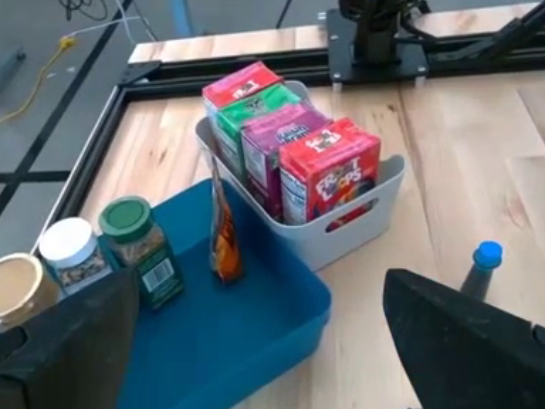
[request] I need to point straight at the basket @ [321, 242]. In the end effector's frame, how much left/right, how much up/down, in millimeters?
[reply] right: 76, then down: 106
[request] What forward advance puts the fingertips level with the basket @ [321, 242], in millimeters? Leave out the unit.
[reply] 275
